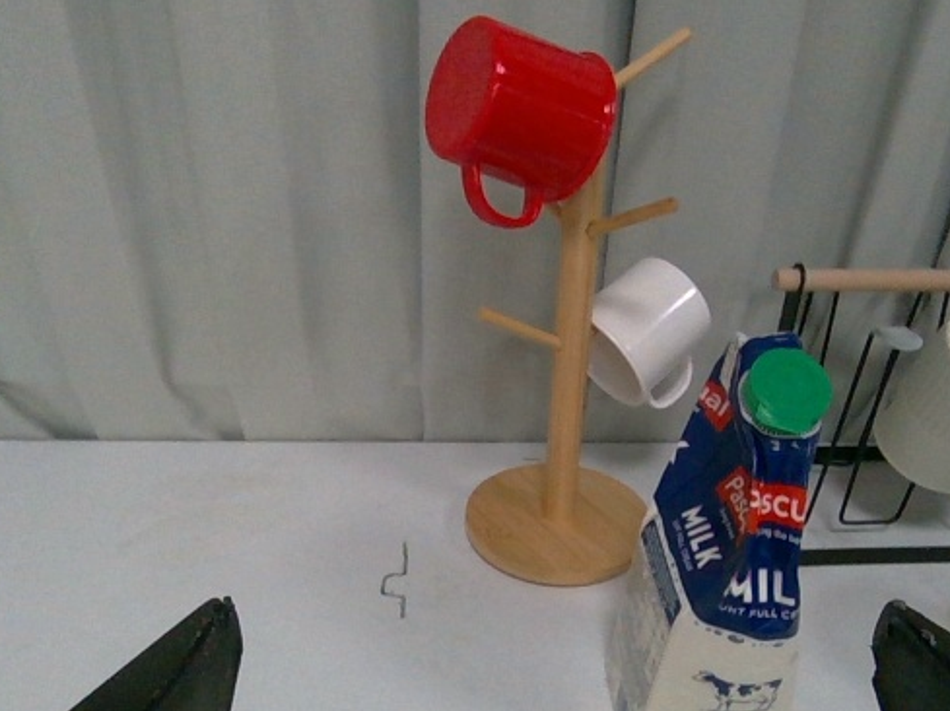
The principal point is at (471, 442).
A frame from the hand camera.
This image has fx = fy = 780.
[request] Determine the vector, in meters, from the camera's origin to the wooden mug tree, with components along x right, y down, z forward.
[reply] 0.056, 0.052, 0.510
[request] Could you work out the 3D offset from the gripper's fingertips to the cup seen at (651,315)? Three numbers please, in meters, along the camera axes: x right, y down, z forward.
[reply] 0.095, -0.095, 0.347
